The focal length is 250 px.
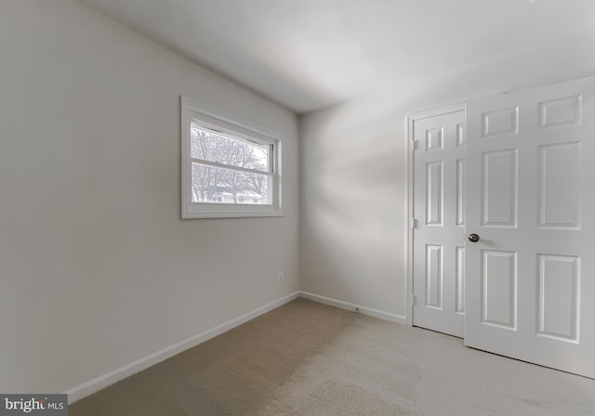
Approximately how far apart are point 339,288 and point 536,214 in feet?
6.59

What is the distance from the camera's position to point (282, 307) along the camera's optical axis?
10.0 ft

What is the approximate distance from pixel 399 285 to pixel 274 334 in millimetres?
1389

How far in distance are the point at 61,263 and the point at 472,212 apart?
9.97ft

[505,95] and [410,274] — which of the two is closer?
[505,95]

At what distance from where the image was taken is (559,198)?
1838 millimetres

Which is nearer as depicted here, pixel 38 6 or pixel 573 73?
pixel 38 6

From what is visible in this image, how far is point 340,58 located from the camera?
2.14 m

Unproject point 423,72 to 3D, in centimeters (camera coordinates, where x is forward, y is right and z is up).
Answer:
(238, 121, 130)

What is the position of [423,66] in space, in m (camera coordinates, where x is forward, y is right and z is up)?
(2.27, 1.15, 1.30)

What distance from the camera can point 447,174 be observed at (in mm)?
2359

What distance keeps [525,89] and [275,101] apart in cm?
236

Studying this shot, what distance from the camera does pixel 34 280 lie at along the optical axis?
1424 millimetres

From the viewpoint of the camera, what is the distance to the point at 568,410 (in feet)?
4.76

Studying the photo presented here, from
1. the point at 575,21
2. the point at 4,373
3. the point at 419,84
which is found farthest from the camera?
the point at 419,84

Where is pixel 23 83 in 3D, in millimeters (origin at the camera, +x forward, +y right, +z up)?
(1393, -1539, 703)

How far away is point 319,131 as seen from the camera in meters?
3.25

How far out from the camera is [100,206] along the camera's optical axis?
166 cm

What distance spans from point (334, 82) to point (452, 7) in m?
1.13

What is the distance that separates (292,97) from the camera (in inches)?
115

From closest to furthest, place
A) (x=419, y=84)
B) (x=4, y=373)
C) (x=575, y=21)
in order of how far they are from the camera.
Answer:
(x=4, y=373) → (x=575, y=21) → (x=419, y=84)

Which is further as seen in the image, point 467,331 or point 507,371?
point 467,331

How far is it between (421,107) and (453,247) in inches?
55.7
